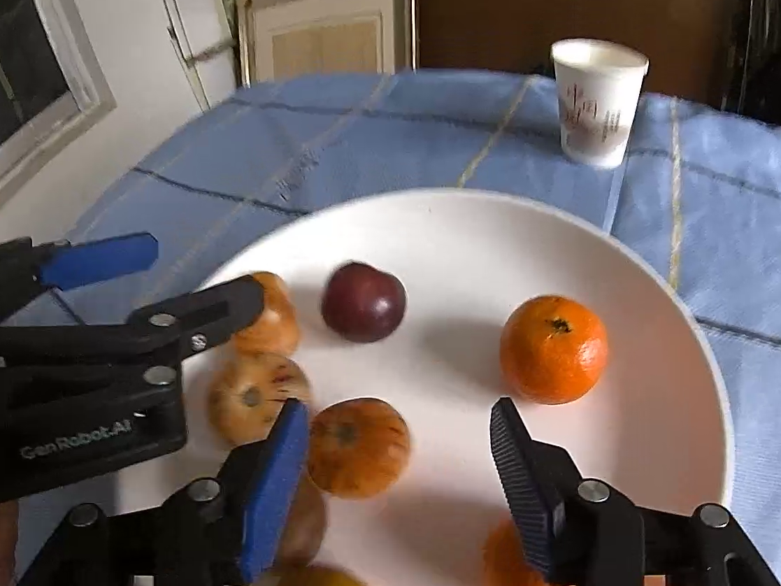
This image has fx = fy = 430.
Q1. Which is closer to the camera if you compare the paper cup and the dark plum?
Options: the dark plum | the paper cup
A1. the dark plum

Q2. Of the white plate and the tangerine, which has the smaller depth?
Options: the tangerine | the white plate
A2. the tangerine

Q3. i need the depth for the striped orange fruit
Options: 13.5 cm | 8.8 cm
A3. 13.5 cm

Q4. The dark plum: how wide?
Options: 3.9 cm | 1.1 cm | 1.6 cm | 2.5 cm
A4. 3.9 cm

